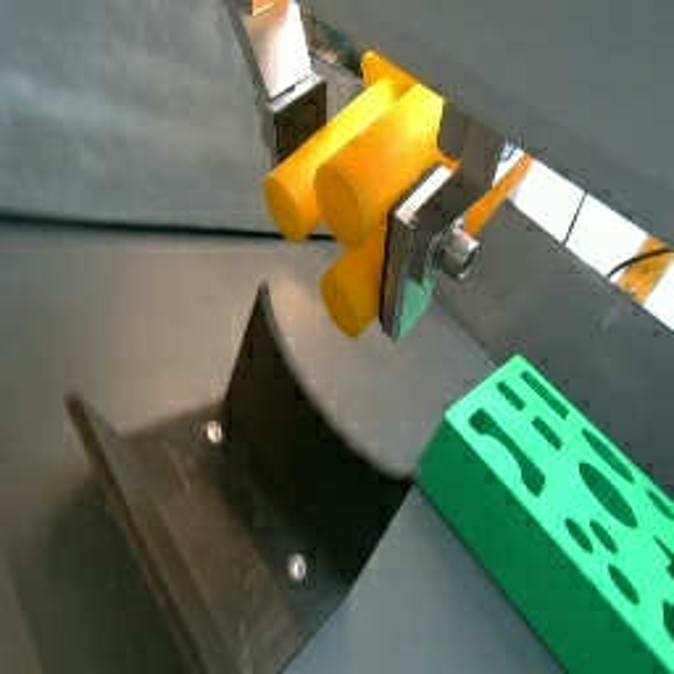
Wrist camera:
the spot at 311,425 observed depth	22.6 cm
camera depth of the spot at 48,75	31.4 cm
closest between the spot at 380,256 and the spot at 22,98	The spot at 380,256
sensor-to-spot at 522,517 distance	27.3 cm
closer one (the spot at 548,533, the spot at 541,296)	The spot at 548,533
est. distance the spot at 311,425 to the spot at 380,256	12.0 cm
